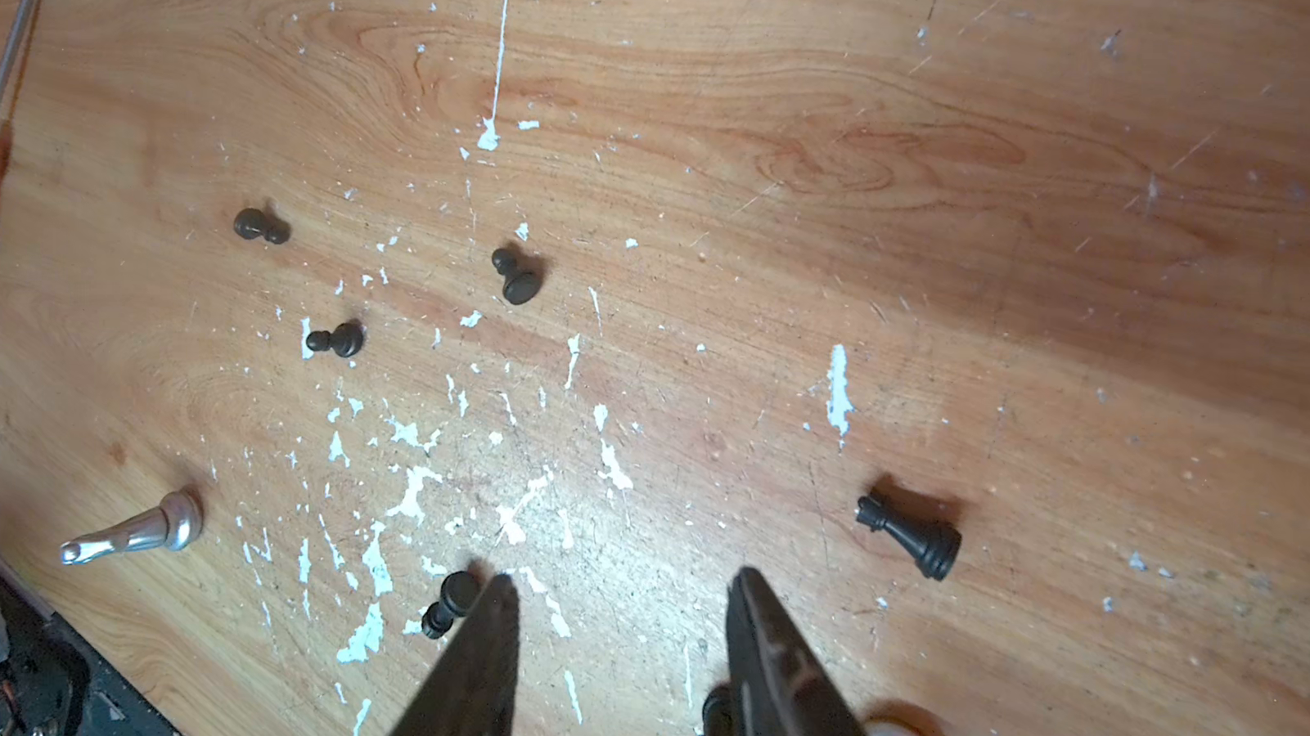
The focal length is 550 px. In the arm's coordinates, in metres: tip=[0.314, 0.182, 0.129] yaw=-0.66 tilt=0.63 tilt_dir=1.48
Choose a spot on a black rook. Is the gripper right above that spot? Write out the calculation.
Black rook: pixel (911, 535)
Spot straight below the gripper: (744, 454)
Gap right in the picture ≈ 0.054 m
Gap up in the picture ≈ -0.016 m
Picture right, in the arm's axes = (cos(yaw), sin(yaw)) = (cos(-0.66), sin(-0.66)) = (0.790, -0.613)
Picture up, in the arm's axes = (-sin(yaw), cos(yaw)) = (0.613, 0.790)
Move = gap right × picture right + gap up × picture up = 0.054 × (0.790, -0.613) + (-0.016) × (0.613, 0.790) = (0.033, -0.046) m
Target = tip + move = (0.314, 0.182) + (0.033, -0.046) = (0.347, 0.136) m
Length of the move = √(0.033² + (-0.046)²) = 0.057 m
Lined up (within 0.02 m)? 0.057 ≥ 0.02, so no
